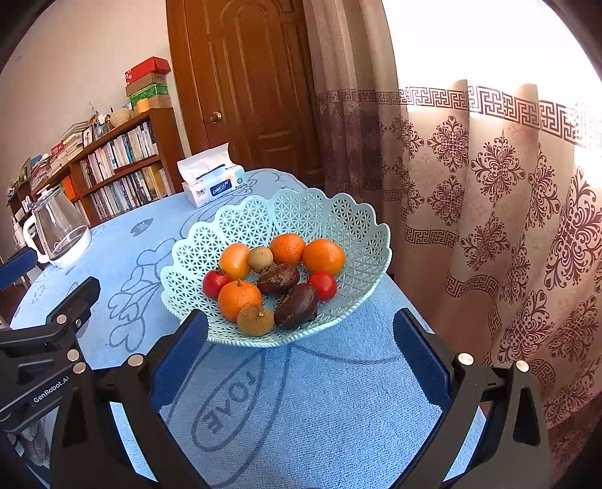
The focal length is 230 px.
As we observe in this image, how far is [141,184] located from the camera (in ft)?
3.715

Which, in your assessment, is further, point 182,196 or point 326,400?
point 182,196

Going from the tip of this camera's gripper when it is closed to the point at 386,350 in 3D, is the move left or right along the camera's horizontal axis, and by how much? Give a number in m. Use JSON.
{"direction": "right", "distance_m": 0.066}

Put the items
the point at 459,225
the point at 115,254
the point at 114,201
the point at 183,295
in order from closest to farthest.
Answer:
the point at 183,295 → the point at 115,254 → the point at 459,225 → the point at 114,201

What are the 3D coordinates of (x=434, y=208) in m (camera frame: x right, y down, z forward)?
(0.379, -0.106, 0.563)

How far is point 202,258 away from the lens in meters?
0.248

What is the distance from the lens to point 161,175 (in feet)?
3.616

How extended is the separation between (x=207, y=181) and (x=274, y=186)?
0.140 metres

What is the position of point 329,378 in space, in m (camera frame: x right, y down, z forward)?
(0.022, 0.094, 0.144)

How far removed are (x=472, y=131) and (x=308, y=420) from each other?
46.0 centimetres

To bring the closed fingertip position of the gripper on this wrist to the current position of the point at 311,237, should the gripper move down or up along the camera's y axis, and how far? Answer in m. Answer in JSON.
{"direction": "up", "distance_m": 0.048}

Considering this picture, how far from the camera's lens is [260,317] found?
16.6 cm

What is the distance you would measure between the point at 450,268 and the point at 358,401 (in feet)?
1.460

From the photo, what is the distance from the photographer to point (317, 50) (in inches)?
28.95

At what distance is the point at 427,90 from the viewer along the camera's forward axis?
39.3 cm

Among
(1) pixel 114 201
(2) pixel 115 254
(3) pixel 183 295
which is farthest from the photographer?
(1) pixel 114 201

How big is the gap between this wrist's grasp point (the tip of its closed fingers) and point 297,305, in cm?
4.2

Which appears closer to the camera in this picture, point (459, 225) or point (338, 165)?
point (459, 225)

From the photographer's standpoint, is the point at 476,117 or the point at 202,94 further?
the point at 202,94

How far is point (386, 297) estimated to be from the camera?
0.654 feet

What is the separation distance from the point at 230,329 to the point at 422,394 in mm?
158

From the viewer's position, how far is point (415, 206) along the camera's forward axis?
22.96 inches

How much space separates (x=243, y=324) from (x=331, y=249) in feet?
0.347

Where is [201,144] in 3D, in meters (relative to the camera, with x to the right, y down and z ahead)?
(-0.584, -0.613, 1.210)

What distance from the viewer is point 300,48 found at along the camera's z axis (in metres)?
0.931

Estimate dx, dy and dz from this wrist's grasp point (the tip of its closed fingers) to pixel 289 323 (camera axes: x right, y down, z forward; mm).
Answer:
(-8, 21, 39)

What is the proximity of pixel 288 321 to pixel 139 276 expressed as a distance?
25.5cm
